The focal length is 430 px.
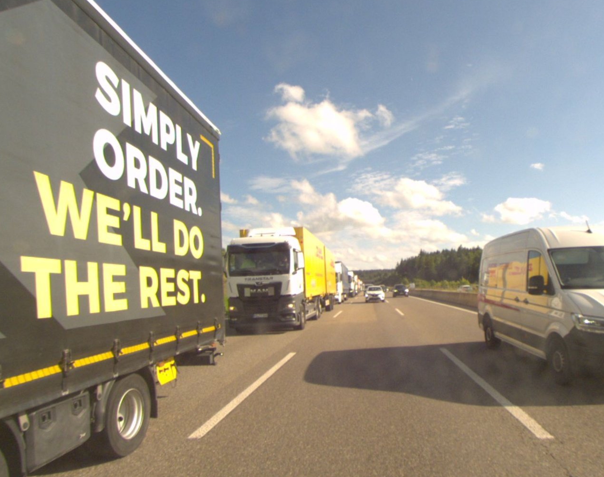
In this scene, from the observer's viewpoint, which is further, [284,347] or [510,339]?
[284,347]

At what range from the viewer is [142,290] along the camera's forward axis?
14.8 ft

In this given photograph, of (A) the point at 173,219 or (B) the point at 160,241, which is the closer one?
(B) the point at 160,241

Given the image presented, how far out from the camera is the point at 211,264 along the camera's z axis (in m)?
6.40

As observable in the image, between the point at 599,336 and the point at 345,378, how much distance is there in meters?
4.24

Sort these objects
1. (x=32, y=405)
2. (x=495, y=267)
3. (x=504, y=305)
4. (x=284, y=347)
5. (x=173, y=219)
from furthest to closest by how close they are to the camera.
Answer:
(x=284, y=347) > (x=495, y=267) > (x=504, y=305) > (x=173, y=219) > (x=32, y=405)

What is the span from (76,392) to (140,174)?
7.22ft

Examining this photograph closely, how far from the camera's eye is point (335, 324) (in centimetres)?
1888

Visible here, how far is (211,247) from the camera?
253 inches

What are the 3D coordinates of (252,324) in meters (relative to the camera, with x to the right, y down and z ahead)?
(-1.62, 3.03, 15.38)

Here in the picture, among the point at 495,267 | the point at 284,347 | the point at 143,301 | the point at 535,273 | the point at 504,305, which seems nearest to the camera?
the point at 143,301

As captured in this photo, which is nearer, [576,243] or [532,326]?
[532,326]

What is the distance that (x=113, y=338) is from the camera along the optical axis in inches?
157

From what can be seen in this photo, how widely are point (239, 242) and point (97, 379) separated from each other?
484 inches

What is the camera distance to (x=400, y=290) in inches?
2143

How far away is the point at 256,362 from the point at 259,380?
6.63ft

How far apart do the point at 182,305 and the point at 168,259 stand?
67 centimetres

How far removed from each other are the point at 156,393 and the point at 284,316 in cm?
1018

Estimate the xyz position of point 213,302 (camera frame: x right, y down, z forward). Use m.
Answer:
(-1.23, 0.94, 6.44)

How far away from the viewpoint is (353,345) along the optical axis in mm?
11936

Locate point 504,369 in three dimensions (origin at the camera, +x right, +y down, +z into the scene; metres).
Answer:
(3.83, 2.46, 7.52)

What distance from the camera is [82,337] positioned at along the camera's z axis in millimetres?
3587

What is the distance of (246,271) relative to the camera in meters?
16.6
